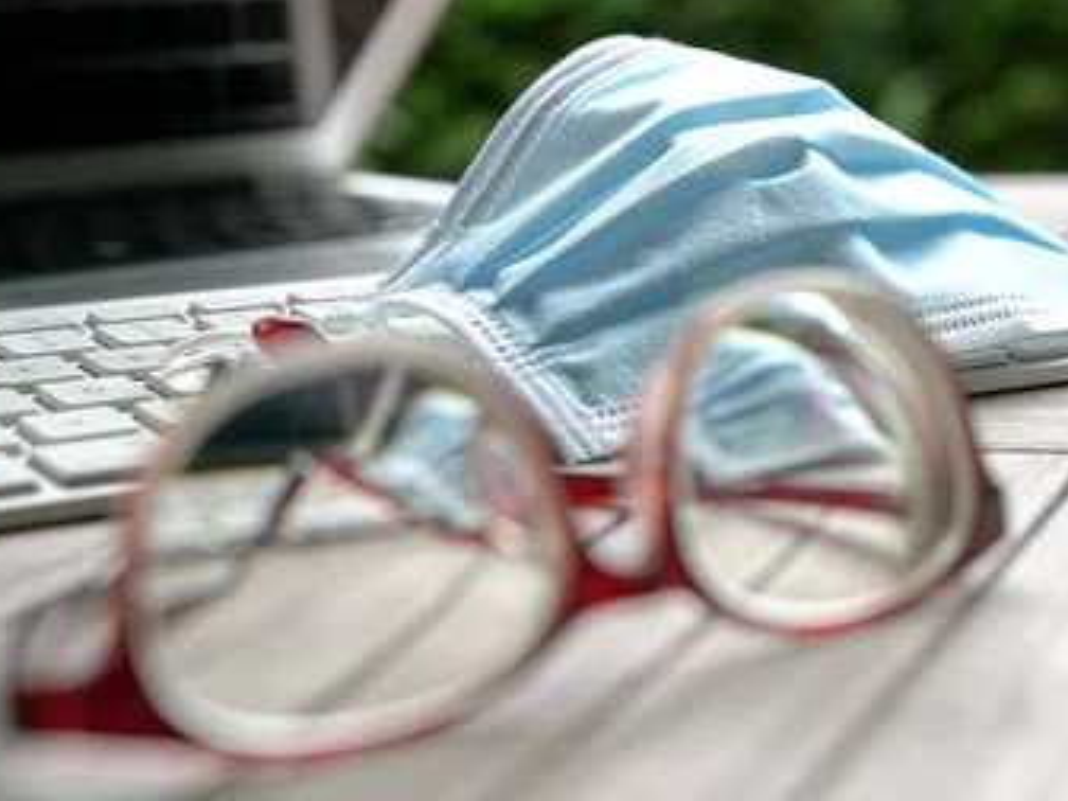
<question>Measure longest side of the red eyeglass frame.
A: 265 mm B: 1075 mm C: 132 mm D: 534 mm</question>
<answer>C: 132 mm</answer>
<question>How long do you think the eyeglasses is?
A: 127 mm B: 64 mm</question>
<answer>A: 127 mm</answer>
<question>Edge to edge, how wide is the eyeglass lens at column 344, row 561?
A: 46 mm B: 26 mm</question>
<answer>A: 46 mm</answer>
